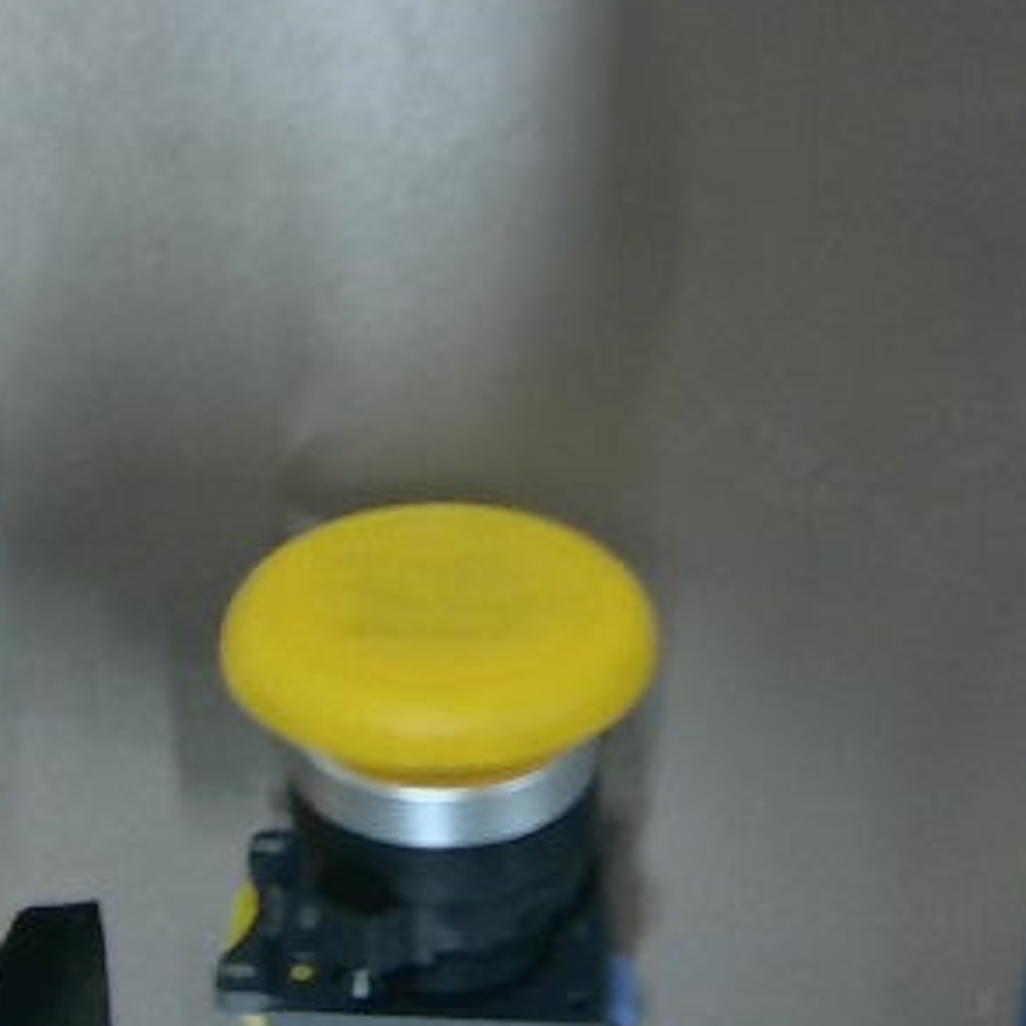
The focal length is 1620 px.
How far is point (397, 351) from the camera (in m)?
0.161
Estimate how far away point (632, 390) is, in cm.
16.1
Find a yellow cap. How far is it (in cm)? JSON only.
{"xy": [421, 642], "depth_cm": 14.4}
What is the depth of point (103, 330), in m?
0.162
